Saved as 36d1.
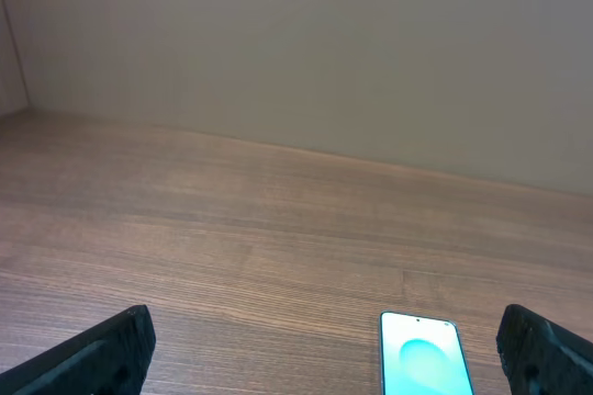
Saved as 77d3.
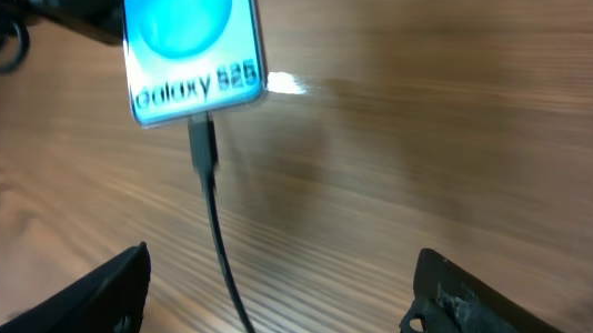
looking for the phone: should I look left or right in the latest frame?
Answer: left
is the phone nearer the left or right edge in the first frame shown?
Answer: right
